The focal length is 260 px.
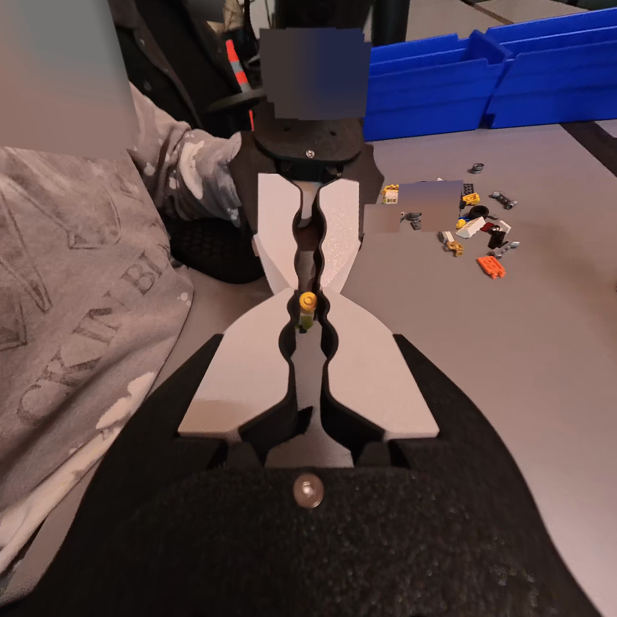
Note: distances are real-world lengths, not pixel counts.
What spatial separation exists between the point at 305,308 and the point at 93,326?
19.4 centimetres

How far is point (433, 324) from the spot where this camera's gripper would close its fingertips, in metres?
0.16

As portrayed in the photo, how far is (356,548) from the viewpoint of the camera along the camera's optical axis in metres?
0.04

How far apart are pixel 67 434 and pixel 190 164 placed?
1.024 feet

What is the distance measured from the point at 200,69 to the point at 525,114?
1022 mm

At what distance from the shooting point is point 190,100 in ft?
2.75

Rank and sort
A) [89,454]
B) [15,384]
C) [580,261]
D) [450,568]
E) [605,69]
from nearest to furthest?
1. [450,568]
2. [15,384]
3. [89,454]
4. [580,261]
5. [605,69]

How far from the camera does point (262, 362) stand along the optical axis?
0.274 feet

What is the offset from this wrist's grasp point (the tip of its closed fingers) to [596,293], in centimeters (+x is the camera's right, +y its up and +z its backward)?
(27.2, 0.5, -10.0)

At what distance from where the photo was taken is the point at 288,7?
0.383 ft

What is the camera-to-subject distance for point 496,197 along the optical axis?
348 mm

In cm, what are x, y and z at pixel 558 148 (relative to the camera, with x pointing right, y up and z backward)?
(38.8, 24.8, -40.1)

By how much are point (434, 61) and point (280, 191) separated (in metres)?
0.65

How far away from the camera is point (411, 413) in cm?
6.8

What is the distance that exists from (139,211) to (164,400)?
0.27 meters

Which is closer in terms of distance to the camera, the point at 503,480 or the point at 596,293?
the point at 503,480

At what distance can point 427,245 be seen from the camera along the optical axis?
12.45 inches

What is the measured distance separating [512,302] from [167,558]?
0.31 metres

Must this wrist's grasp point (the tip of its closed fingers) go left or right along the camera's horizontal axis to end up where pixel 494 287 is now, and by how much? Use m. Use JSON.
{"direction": "right", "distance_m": 0.191}

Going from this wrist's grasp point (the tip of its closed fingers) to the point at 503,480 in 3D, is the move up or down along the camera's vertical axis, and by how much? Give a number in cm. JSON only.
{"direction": "down", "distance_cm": 4.5}

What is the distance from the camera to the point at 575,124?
438 mm

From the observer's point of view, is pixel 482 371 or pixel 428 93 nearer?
pixel 482 371

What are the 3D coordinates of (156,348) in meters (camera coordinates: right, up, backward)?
(-0.152, -0.040, -0.259)

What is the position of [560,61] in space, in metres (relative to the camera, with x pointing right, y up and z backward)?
(0.369, 0.361, -0.379)

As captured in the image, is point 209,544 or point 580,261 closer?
point 209,544

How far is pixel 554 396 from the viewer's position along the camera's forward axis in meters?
0.20

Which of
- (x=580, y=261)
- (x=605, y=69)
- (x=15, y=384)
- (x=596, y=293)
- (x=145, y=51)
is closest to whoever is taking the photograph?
(x=15, y=384)
